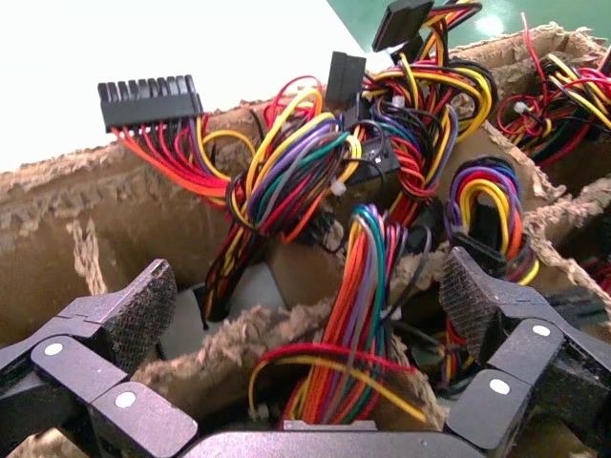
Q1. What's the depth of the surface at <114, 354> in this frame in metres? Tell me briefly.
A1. The surface at <114, 354> sits about 0.104 m away.

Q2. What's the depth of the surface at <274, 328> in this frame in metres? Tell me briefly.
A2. The surface at <274, 328> sits about 0.167 m away.

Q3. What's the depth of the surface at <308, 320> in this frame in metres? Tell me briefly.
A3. The surface at <308, 320> sits about 0.166 m away.

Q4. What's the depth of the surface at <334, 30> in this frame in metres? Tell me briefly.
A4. The surface at <334, 30> sits about 0.672 m away.

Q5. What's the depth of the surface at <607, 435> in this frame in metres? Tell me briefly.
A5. The surface at <607, 435> sits about 0.091 m away.

